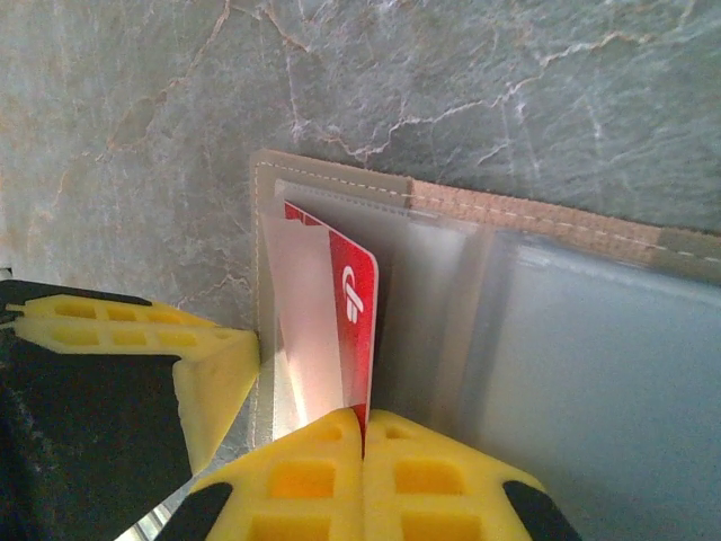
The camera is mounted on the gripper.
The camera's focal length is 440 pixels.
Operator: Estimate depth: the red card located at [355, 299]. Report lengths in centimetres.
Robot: 9.5 cm
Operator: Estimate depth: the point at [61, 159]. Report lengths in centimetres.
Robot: 28.8 cm
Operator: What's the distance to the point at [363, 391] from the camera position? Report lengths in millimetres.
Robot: 90 mm
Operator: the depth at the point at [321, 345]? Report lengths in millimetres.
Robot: 116 mm
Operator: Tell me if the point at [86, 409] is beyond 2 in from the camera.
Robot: yes
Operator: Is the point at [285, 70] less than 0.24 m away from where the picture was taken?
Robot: yes
